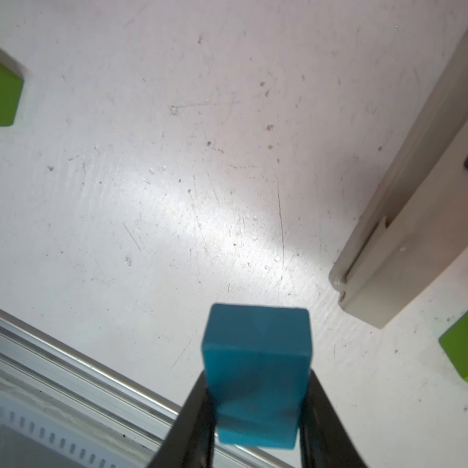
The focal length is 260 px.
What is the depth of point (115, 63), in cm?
14.7
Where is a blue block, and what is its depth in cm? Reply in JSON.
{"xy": [257, 340], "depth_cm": 7.4}
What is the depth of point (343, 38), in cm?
12.8
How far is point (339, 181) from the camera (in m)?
0.15
